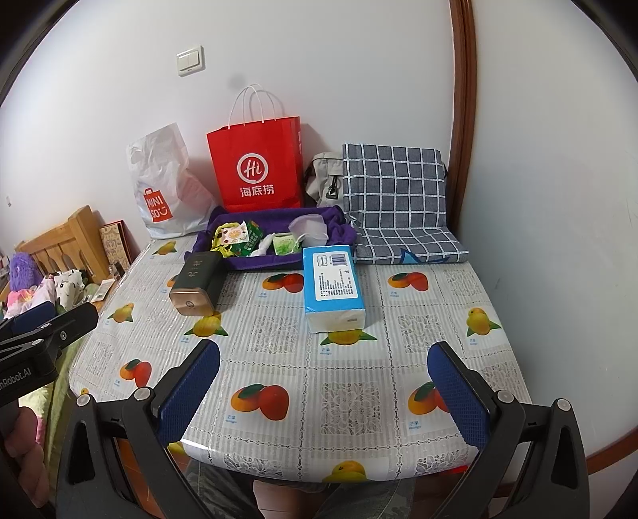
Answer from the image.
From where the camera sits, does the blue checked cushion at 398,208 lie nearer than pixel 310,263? no
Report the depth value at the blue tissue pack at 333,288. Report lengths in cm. 38.2 centimeters
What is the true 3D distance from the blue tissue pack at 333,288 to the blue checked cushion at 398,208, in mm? 318 millimeters
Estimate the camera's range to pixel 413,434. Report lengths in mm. 251 millimeters
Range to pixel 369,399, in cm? 29.6 centimeters
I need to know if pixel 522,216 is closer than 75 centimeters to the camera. yes
